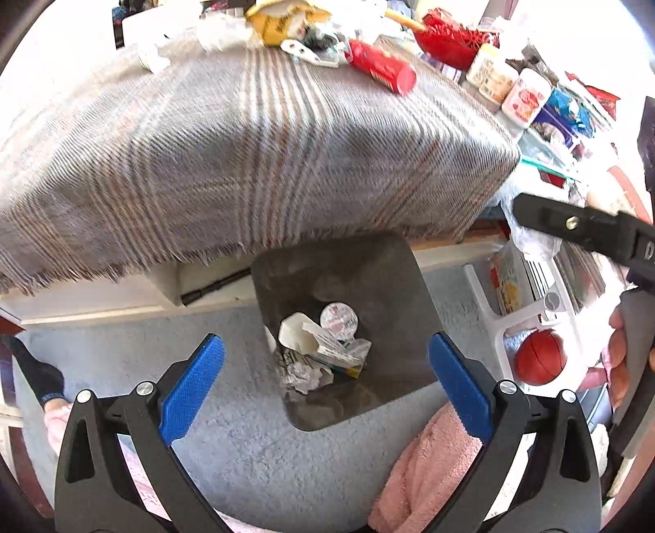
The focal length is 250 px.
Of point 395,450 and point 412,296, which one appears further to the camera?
point 395,450

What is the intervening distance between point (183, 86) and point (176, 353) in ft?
1.375

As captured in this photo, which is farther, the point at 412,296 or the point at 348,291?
the point at 348,291

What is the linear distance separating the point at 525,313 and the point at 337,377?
0.423 metres

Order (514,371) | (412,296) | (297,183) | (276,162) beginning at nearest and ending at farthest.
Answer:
(276,162), (297,183), (412,296), (514,371)

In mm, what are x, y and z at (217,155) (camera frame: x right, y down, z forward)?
(-70, -69, 138)

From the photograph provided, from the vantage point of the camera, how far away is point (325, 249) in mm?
281

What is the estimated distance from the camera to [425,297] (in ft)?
0.916

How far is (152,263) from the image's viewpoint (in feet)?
0.706

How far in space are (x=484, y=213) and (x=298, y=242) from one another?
376 mm

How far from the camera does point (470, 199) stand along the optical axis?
10.24 inches

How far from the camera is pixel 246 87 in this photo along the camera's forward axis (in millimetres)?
154

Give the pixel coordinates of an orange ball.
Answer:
[539, 358]

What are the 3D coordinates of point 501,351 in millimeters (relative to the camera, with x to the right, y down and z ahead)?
(437, 220, 502)

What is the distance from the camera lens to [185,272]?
0.405m

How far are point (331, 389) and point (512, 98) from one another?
0.570m

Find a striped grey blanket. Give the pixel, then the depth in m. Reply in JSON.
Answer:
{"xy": [254, 156], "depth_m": 0.148}

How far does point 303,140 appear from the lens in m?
0.148

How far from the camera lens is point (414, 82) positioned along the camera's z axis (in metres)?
0.179
